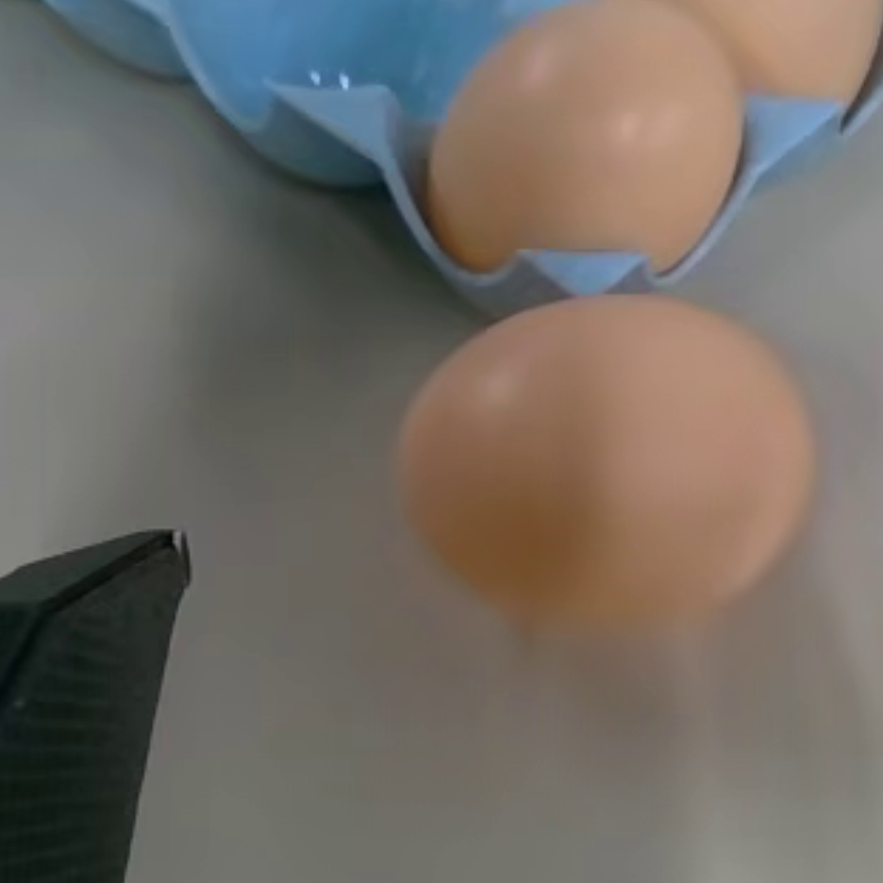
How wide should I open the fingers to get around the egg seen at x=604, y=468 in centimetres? 5.5
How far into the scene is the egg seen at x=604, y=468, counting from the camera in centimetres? 13.3
